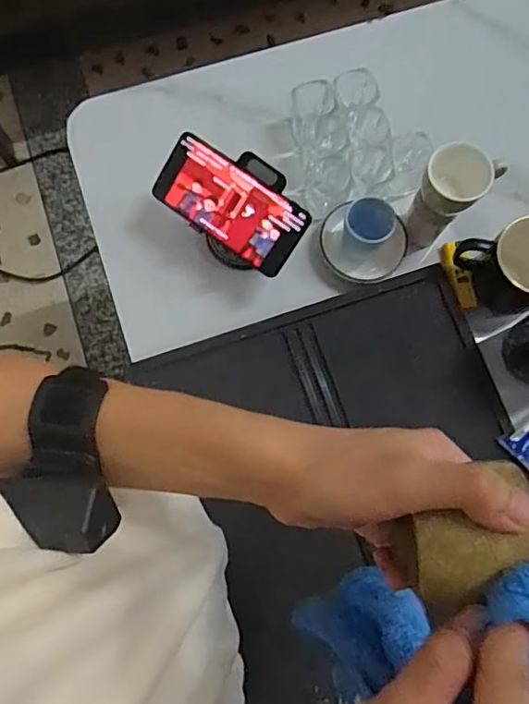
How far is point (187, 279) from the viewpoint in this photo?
66.7 centimetres

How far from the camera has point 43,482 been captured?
0.29 metres

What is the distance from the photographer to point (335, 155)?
629 mm

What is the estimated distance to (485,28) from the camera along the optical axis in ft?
2.38

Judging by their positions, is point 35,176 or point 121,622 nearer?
point 121,622

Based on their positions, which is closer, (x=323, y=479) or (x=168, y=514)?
(x=323, y=479)

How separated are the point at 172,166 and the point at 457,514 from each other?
48.0 cm

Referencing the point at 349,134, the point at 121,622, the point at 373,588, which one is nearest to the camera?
the point at 121,622

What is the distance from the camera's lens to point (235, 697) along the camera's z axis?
440mm

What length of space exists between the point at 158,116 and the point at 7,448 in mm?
520

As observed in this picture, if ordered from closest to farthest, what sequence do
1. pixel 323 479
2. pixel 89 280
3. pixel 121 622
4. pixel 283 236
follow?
pixel 323 479 < pixel 121 622 < pixel 283 236 < pixel 89 280

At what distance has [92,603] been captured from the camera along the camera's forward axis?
0.27m

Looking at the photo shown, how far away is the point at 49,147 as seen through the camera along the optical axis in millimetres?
1448

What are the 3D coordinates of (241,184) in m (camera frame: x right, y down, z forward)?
(-0.023, -0.172, 0.577)

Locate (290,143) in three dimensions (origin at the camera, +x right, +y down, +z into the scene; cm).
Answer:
(3.3, -25.9, 69.7)

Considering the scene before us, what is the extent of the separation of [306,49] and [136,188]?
285 millimetres

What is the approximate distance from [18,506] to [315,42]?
2.224ft

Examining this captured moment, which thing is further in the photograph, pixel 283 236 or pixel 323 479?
pixel 283 236

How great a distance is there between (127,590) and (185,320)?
1.289 feet

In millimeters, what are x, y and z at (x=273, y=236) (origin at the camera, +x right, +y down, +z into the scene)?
(9, -119, 578)

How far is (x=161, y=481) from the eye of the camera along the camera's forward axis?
304 mm

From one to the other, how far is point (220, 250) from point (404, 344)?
0.24 metres

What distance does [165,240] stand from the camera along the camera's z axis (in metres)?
0.67
